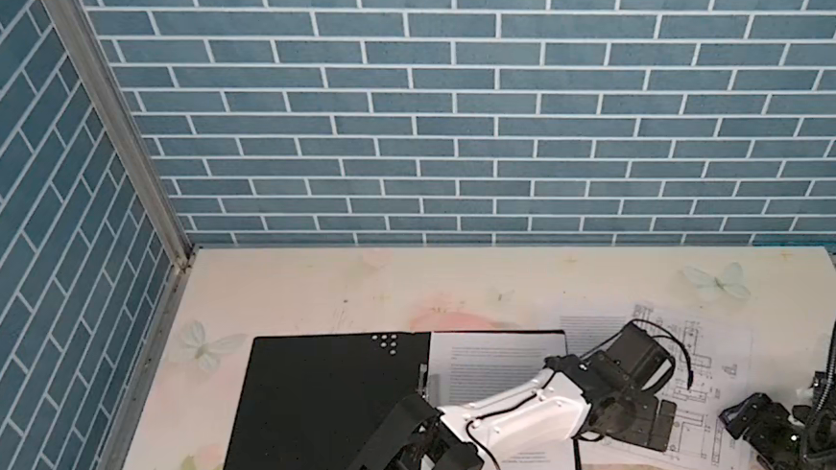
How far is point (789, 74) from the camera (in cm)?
101.3
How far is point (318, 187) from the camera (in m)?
1.186
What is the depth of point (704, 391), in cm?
104.8
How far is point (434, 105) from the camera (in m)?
1.060
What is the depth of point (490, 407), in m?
0.652
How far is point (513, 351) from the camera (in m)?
1.102
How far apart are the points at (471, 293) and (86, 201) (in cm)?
58.6
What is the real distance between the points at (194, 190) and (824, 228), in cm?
109.8
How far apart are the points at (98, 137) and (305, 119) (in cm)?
30.0
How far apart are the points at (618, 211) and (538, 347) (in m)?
0.302
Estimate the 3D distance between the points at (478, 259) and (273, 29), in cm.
48.5
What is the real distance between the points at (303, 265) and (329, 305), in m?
0.110
